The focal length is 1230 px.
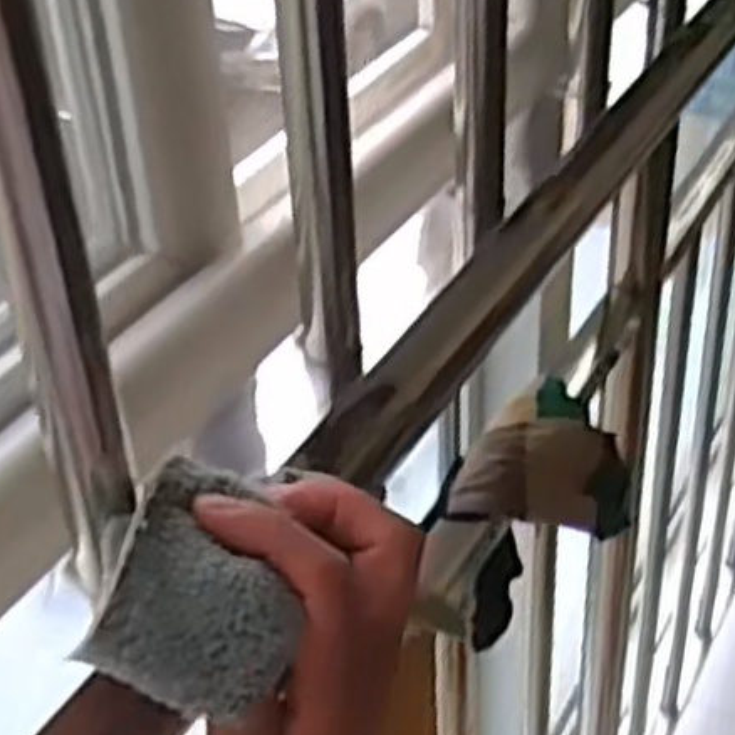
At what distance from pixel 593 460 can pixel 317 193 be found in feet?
1.055

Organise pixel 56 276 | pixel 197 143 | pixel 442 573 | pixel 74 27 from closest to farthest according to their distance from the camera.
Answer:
1. pixel 56 276
2. pixel 74 27
3. pixel 197 143
4. pixel 442 573

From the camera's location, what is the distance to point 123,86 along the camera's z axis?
431 mm

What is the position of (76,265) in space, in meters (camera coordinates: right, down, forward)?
(-0.073, -0.026, 0.309)

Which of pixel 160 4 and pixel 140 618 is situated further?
pixel 160 4

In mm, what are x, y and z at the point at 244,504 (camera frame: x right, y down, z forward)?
(-36, 40, 361)

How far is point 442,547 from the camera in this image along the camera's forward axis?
0.633m

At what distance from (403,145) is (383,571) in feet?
0.840

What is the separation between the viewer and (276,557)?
1.169 feet

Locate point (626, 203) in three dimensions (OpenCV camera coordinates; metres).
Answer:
(0.162, -0.102, 0.765)

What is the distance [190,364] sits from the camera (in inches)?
18.22

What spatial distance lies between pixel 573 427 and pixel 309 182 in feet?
1.042

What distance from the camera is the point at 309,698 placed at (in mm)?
361

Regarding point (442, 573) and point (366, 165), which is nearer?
point (366, 165)

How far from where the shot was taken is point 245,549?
35.5cm

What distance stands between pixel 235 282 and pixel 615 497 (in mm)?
303

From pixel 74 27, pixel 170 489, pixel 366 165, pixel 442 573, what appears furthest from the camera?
pixel 442 573

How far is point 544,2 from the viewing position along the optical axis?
0.647 metres

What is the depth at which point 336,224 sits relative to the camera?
42.1 cm

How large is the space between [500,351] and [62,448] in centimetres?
55.6

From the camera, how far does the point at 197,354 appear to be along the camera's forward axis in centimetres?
46.4

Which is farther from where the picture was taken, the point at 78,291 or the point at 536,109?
the point at 536,109

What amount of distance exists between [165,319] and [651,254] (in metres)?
0.414
